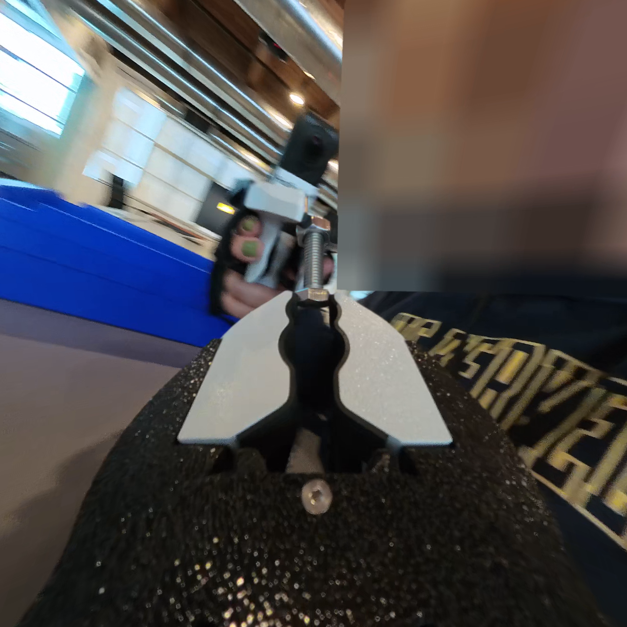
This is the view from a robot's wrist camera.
The 3D distance between the nut at (319, 224) and the surface at (110, 620) comes to 13.5 centimeters.
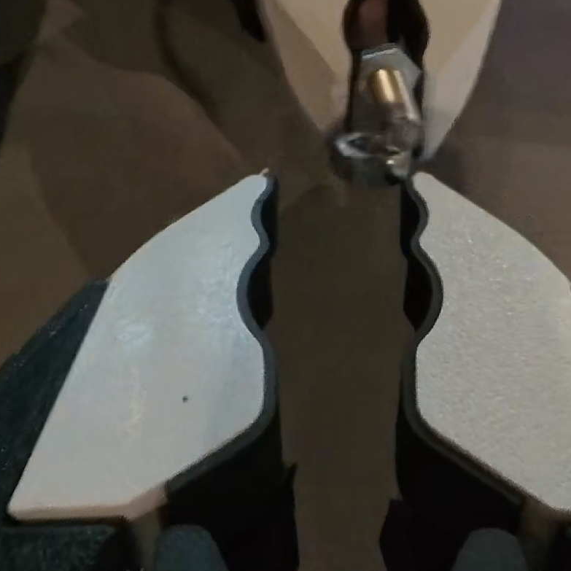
The 3D distance between the surface at (20, 478) and the nut at (367, 149) comes to 9.6 centimeters.
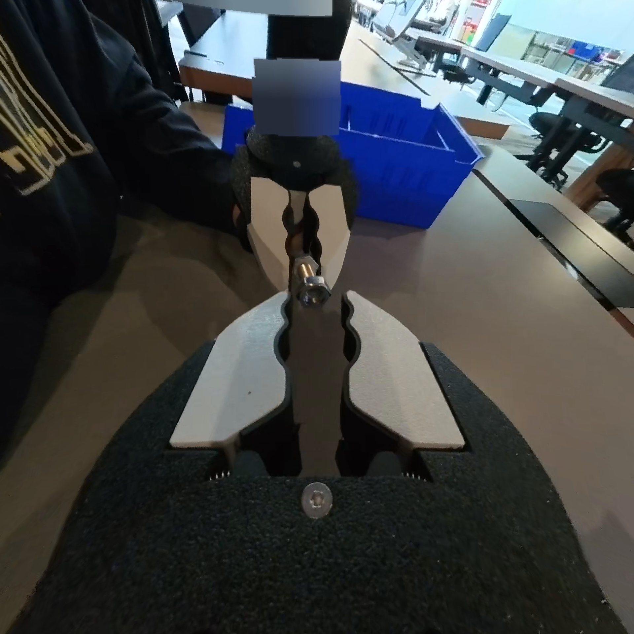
The 3D distance between the surface at (239, 41) and the nut at (314, 296) comes to 98.3 centimeters.
